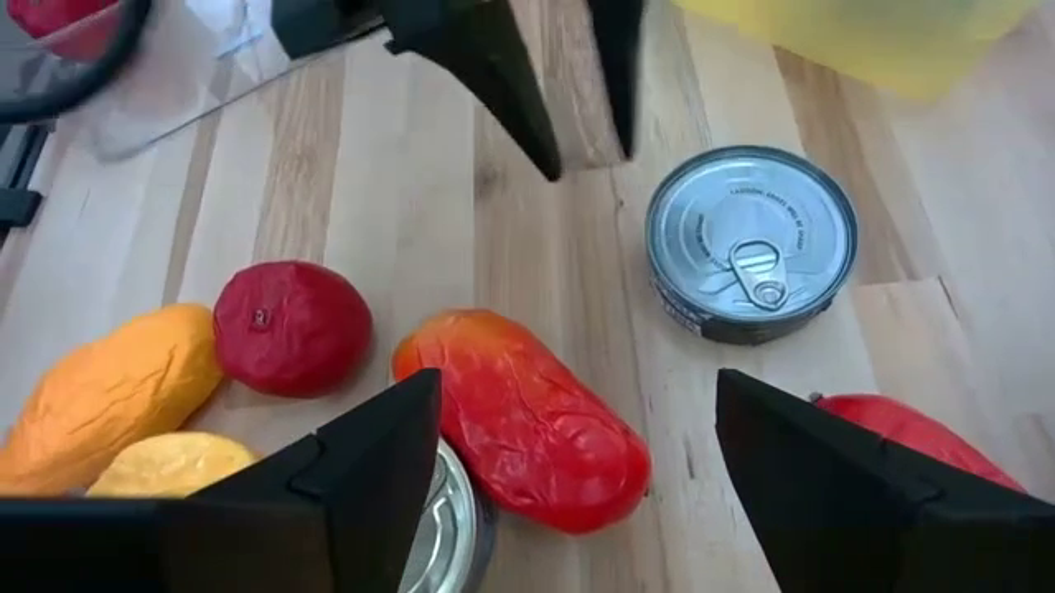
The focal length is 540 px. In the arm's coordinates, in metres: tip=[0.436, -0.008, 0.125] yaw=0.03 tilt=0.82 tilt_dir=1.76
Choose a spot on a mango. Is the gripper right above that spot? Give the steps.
Mango: pixel (520, 419)
Spot straight below the gripper: (603, 459)
Error right in the picture ≈ -0.030 m
Error up in the picture ≈ 0.015 m
Picture right, in the arm's axes = (cos(yaw), sin(yaw)) = (cos(0.03), sin(0.03)) = (1.000, 0.030)
Picture up, in the arm's axes = (-sin(yaw), cos(yaw)) = (-0.030, 1.000)
Move = error right · picture right + error up · picture up = -0.030 · (1.000, 0.030) + 0.015 · (-0.030, 1.000) = (-0.030, 0.014) m
Goal = tip + move = (0.436, -0.008) + (-0.030, 0.014) = (0.406, 0.006) m
Length of the move = √((-0.030)² + 0.014²) = 0.033 m
Lined up (within 0.02 m)? 0.033 ≥ 0.02, so no
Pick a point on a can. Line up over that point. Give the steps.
Can: pixel (749, 239)
Spot straight below the gripper: (603, 459)
Error right in the picture ≈ 0.066 m
Error up in the picture ≈ 0.089 m
Picture right, in the arm's axes = (cos(yaw), sin(yaw)) = (cos(0.03), sin(0.03)) = (1.000, 0.030)
Picture up, in the arm's axes = (-sin(yaw), cos(yaw)) = (-0.030, 1.000)
Move = error right · picture right + error up · picture up = 0.066 · (1.000, 0.030) + 0.089 · (-0.030, 1.000) = (0.063, 0.091) m
Goal = tip + move = (0.436, -0.008) + (0.063, 0.091) = (0.499, 0.083) m
Length of the move = √(0.063² + 0.091²) = 0.111 m
Already lined up (within 0.02 m)? 0.111 ≥ 0.02, so no
